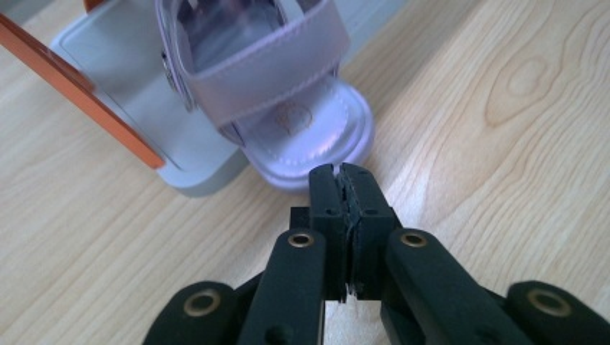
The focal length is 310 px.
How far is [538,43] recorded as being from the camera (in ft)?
0.493

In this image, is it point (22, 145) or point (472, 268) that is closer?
point (472, 268)

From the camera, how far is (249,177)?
0.529 ft

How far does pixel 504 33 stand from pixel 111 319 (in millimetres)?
239

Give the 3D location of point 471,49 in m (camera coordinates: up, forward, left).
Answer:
(0.063, 0.160, -0.085)

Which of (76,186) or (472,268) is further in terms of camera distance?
(76,186)

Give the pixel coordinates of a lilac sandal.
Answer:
(288, 108)

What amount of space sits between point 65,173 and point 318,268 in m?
0.217

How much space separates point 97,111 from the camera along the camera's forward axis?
0.492ft

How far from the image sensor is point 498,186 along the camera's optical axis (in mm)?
125

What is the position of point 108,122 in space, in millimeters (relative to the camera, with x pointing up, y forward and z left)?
(25, 153, 97)

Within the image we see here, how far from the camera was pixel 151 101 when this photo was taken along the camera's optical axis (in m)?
0.200

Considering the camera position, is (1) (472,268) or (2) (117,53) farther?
(2) (117,53)

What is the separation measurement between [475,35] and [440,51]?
1.9 cm

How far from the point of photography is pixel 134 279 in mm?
152

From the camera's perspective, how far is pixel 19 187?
0.695 ft

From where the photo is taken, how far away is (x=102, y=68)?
9.33 inches

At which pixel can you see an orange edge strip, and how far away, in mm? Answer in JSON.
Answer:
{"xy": [94, 101], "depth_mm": 149}

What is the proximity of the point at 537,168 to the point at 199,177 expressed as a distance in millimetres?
150
